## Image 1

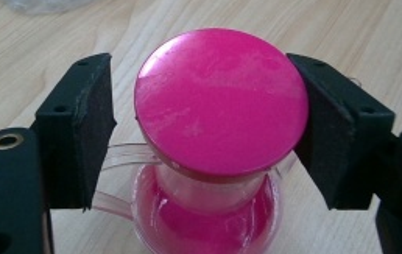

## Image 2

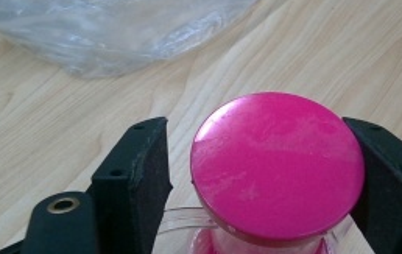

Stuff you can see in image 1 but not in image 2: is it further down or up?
Down
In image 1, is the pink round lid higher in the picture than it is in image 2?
Yes
